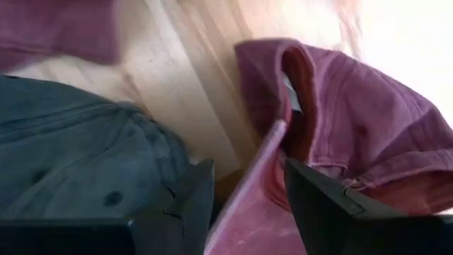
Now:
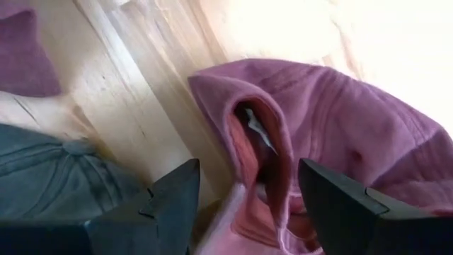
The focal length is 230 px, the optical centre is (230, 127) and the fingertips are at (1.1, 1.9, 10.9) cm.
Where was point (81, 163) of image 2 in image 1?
[133, 118]
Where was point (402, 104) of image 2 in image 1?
[401, 85]
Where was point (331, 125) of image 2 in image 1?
[340, 103]
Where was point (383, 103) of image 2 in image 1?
[386, 83]
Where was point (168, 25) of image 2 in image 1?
[208, 10]
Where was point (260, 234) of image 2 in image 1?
[280, 198]
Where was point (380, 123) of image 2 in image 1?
[383, 100]
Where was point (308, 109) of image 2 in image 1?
[322, 88]
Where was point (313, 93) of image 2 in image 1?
[326, 75]
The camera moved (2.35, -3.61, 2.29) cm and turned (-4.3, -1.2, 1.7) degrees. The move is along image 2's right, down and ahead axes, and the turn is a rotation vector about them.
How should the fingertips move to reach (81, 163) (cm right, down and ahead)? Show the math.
Match in image 1: (133, 118)
Lens distortion: small
Without the rotation = (133, 118) rotated by (4.3, 1.2, -1.7) degrees = (138, 104)
Parallax in y = 104 - 163 = -59 px
Pixels from centre = 104 - 127 = -23 px
Depth = (focal length * move down - pixels from centre * move ahead) / parallax = (230 * (-3.61) - (-23) * 2.29) / (-59) = (-830.3 - (-52.67)) / (-59) = -777.63 / (-59) = 13.2 cm
Right of the camera ~ -8.7 cm
Down from the camera ~ 2.1 cm
Offset = (right, down, depth) - fingertips = (-8.7, 2.1, 13.2) - (1.1, 1.9, 10.9) = (-9.8, 0.2, 2.3) cm
Between the fingers? no
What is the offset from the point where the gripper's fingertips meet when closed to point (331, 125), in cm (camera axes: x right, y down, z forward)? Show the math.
Match in image 1: (340, 103)
Lens distortion: small
Without the rotation = (340, 103) rotated by (4.3, 1.2, -1.7) degrees = (346, 82)
Parallax in y = 82 - 125 = -43 px
Pixels from centre = 82 - 127 = -45 px
Depth = (focal length * move down - pixels from centre * move ahead) / parallax = (230 * (-3.61) - (-45) * 2.29) / (-43) = (-830.3 - (-103.05)) / (-43) = -727.25 / (-43) = 16.9 cm
Right of the camera = (x - centre x) * depth / focal length = (331 - 230) * 16.9 / 230 = 7.4 cm
Down from the camera = (y - centre y) * depth / focal length = (125 - 127) * 16.9 / 230 = -0.1 cm
Offset = (right, down, depth) - fingertips = (7.4, -0.1, 16.9) - (1.1, 1.9, 10.9) = (6.3, -2.0, 6.0) cm
Between the fingers? no
